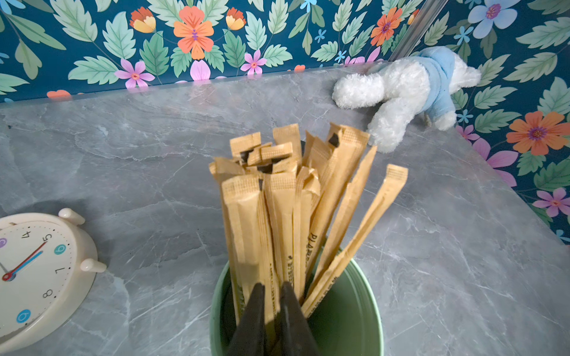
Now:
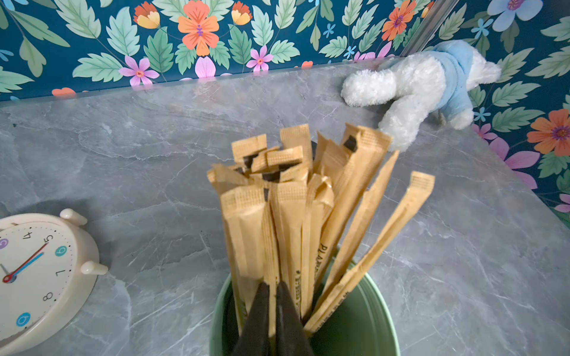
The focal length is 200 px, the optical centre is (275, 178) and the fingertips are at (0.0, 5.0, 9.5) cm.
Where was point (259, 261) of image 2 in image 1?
[255, 246]
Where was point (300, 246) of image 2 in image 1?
[292, 232]
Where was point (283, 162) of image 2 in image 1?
[275, 156]
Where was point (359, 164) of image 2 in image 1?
[342, 158]
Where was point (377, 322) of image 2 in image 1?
[364, 308]
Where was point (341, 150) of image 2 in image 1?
[326, 146]
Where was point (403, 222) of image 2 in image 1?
[382, 210]
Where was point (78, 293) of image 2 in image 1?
[77, 290]
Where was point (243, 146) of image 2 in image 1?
[240, 142]
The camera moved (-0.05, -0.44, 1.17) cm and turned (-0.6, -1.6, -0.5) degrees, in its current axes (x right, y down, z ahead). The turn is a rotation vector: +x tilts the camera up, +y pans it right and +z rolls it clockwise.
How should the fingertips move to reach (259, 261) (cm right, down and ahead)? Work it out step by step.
In image 1: (255, 246)
Lens distortion: small
Without the rotation = (255, 246) rotated by (0.6, 1.6, 0.5) degrees = (260, 243)
Shift in y = 243 - 261 = -18 px
Pixels from centre = 243 - 178 = 65 px
Depth = (focal length * move down - pixels from centre * move ahead) / shift = (200 * (-0.44) - 65 * 1.17) / (-18) = (-88 - 76.05) / (-18) = -164.05 / (-18) = 9.1 cm
Right of the camera ≈ -0.7 cm
Down from the camera ≈ 3.5 cm
Offset = (right, down, depth) - fingertips = (-0.7, 3.5, 9.1) - (0.0, 5.0, 9.5) = (-0.7, -1.5, -0.4) cm
Between the fingers? maybe
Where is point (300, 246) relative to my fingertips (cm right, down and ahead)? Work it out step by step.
In image 1: (292, 232)
Lens distortion: small
Without the rotation = (292, 232) rotated by (0.6, 1.6, 0.5) degrees = (297, 230)
Shift in y = 230 - 246 = -16 px
Pixels from centre = 230 - 178 = 52 px
Depth = (focal length * move down - pixels from centre * move ahead) / shift = (200 * (-0.44) - 52 * 1.17) / (-16) = (-88 - 60.84) / (-16) = -148.84 / (-16) = 9.3 cm
Right of the camera ≈ 1.2 cm
Down from the camera ≈ 3.0 cm
Offset = (right, down, depth) - fingertips = (1.2, 3.0, 9.3) - (0.0, 5.0, 9.5) = (1.2, -2.0, -0.2) cm
Between the fingers? no
